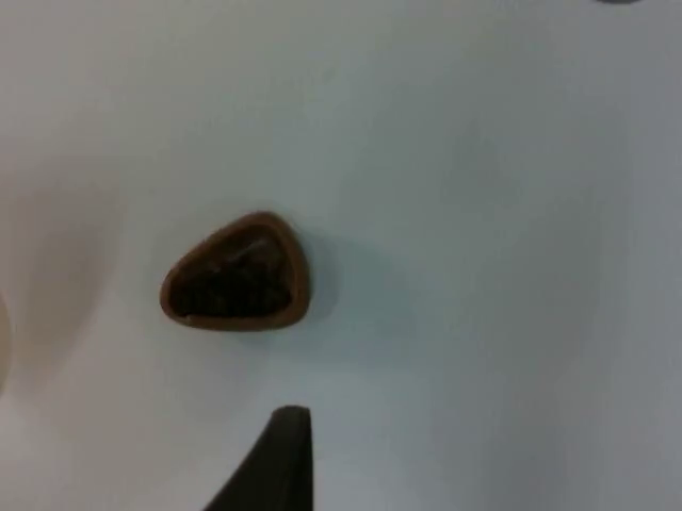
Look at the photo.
The surface at [433, 257] lies at roughly 0.411 m from the camera.
Looking through the camera, the surface at [424, 461] is about 0.390 m away.
Along the camera's viewing axis, the surface at [443, 117] is 0.427 m out.
The surface at [64, 134] has a depth from the camera of 0.440 m.
The range from the camera to the surface at [477, 101] is 0.427 m.
